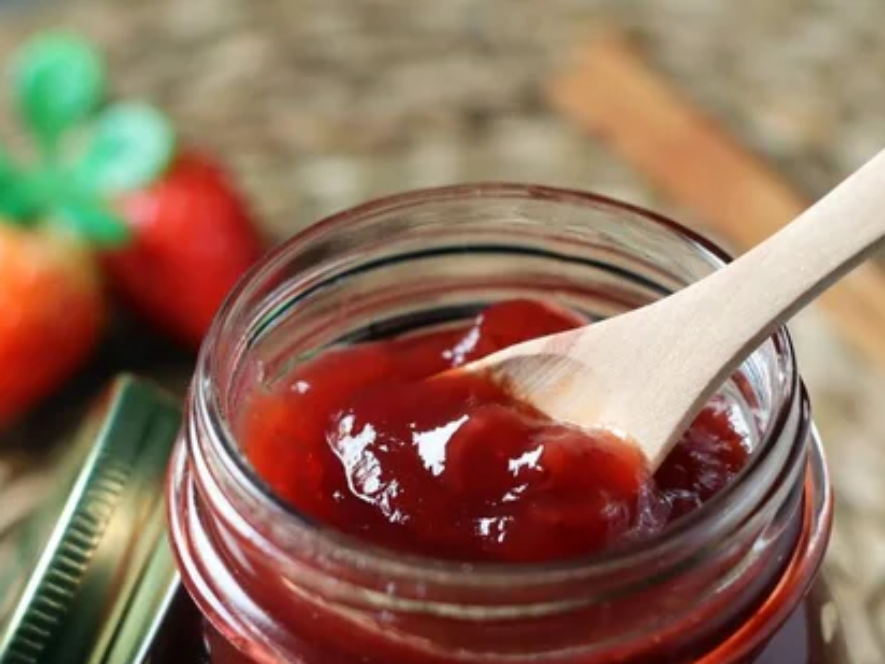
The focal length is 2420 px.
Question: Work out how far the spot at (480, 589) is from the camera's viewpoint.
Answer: Around 23.2 cm

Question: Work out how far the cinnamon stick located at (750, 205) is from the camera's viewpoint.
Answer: Around 39.1 cm

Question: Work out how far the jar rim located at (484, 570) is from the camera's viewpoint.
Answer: Around 23.2 cm

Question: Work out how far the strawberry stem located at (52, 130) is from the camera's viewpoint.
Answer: Around 39.0 cm

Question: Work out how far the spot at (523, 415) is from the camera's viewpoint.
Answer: Around 25.4 cm

